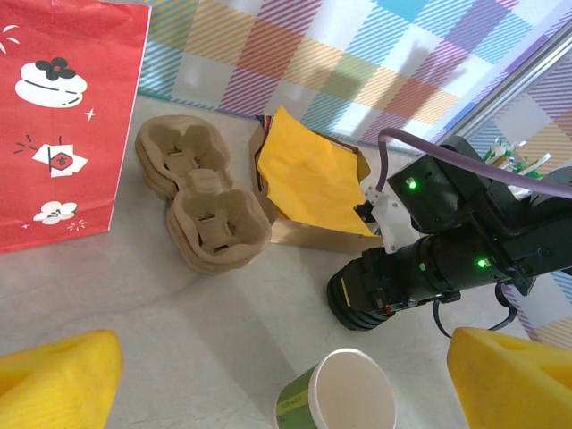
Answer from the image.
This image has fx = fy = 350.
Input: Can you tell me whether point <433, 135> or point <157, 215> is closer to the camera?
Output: point <157, 215>
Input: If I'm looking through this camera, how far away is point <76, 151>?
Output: 285 mm
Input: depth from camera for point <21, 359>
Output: 74 mm
